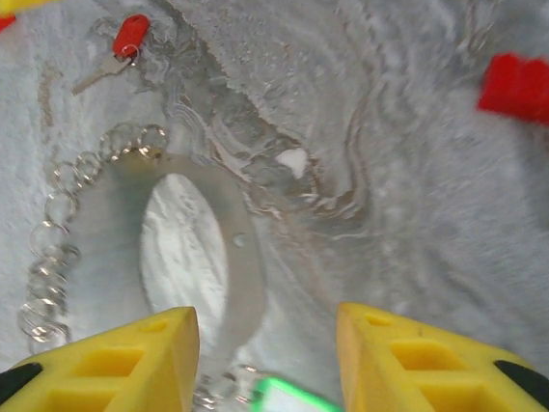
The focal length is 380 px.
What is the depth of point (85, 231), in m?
0.238
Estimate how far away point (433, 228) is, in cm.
21.1
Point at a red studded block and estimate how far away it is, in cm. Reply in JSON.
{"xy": [525, 89], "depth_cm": 22.2}
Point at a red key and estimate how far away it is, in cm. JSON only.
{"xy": [128, 41], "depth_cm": 30.1}
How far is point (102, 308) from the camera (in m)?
0.214
